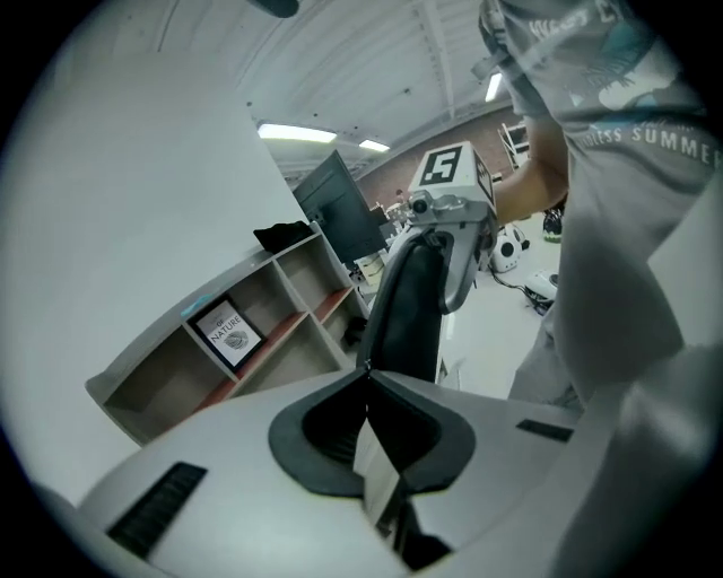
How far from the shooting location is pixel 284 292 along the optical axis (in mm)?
579

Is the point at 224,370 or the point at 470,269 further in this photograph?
the point at 224,370

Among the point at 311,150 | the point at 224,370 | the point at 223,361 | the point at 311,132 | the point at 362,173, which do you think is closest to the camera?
the point at 224,370

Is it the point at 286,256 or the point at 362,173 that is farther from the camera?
the point at 362,173

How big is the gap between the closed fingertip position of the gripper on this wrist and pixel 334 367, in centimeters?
73.8

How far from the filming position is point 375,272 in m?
3.390

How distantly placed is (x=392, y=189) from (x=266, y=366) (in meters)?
5.469

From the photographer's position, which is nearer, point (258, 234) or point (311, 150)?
point (258, 234)

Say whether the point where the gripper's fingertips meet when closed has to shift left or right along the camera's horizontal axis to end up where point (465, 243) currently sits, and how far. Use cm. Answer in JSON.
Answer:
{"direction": "right", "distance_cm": 9.1}

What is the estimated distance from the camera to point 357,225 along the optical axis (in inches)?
43.14

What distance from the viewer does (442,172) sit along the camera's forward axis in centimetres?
16.2

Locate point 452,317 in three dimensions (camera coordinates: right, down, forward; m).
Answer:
(0.889, 0.304, 1.599)

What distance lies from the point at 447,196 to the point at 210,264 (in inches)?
25.80

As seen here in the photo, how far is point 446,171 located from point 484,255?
11.8 cm

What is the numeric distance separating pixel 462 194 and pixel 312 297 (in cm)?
69.6

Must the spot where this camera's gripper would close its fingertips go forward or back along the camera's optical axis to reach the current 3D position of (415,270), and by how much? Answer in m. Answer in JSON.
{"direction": "forward", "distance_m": 0.038}

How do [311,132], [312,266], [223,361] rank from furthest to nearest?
[311,132] > [312,266] > [223,361]

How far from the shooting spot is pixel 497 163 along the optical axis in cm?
310.3

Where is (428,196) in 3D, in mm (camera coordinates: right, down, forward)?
(75, -106, 179)

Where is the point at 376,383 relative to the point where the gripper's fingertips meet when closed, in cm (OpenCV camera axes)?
(0.0, 0.5, -1.3)

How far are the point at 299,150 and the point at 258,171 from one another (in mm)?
2648

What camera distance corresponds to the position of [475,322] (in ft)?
4.569

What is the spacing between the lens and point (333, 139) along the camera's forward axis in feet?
8.093

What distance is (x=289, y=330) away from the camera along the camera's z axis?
50.8cm

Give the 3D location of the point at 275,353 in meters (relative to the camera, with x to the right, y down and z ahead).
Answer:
(-0.327, 0.244, 0.564)

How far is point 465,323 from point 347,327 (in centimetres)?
119.2

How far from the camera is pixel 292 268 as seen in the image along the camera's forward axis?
0.690 meters
